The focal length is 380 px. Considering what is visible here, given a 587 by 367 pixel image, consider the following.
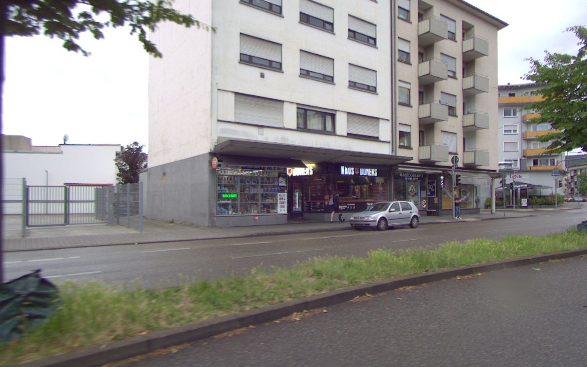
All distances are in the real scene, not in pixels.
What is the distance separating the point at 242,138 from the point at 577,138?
40.2ft

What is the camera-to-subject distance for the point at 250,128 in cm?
1908

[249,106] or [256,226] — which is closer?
[256,226]

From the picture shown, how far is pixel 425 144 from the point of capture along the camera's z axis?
87.0ft

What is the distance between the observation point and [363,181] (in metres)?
26.9

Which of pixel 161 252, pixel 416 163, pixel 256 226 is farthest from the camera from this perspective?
pixel 416 163

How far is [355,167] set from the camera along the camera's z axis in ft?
78.1

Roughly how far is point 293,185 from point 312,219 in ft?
20.2

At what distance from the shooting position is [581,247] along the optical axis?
31.6 ft

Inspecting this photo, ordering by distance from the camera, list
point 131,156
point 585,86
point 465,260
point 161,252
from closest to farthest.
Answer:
point 465,260
point 161,252
point 585,86
point 131,156

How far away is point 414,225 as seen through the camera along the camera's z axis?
1891cm

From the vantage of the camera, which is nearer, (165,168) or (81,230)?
(81,230)

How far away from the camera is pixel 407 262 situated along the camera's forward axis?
653 cm

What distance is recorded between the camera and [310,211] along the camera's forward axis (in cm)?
2276

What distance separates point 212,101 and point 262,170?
5882 mm

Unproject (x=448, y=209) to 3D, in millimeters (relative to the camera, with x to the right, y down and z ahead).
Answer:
(12196, 1990, 29961)

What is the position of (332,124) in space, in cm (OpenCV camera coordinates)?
(234, -336, 2263)

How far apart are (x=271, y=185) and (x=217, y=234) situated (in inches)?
220

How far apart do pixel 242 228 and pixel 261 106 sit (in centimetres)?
649

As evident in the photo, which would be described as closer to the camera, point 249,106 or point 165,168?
point 249,106

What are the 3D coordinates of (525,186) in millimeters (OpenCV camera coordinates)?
(29465, 393, 48797)

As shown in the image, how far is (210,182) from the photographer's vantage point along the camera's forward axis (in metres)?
18.0

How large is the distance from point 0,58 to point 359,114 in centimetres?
2191
